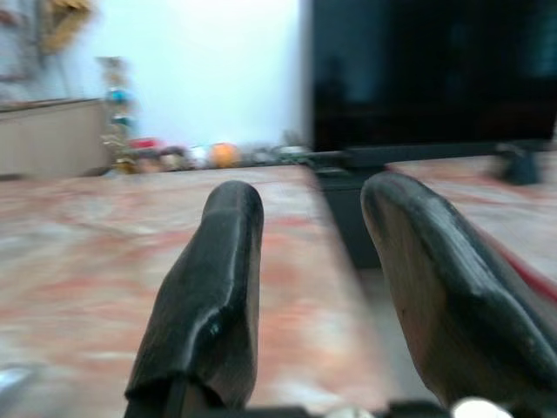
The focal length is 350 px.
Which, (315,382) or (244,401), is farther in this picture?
(315,382)

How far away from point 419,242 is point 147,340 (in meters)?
0.05

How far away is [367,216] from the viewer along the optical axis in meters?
0.10

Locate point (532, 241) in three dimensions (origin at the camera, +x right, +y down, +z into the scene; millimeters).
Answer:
(319, 48, 427)

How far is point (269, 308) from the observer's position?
34.5 centimetres

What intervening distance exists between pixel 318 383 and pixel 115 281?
10.64 inches

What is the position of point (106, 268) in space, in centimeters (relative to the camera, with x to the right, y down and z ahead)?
(-21.3, 8.3, 43.9)

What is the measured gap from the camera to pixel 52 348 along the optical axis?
30.4cm

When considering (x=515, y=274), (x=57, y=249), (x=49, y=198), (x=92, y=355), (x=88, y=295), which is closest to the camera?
(x=515, y=274)

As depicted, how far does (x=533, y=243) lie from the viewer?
0.42m

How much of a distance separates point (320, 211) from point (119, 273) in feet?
1.04

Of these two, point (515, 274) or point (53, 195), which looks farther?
point (53, 195)

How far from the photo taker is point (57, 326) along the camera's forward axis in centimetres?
33.2

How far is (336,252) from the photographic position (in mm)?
448

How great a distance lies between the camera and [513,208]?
1.731ft

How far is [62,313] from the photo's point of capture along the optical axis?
35.3 cm

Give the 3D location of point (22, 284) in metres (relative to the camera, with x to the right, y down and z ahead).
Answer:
(-0.302, 0.097, 0.415)

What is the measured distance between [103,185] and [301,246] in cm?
60.7

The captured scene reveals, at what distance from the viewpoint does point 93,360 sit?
288mm

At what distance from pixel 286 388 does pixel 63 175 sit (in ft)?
3.73

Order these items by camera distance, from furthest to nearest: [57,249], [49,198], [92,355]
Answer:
[49,198] > [57,249] > [92,355]

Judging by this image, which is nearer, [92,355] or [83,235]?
[92,355]

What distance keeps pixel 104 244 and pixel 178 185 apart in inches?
13.25
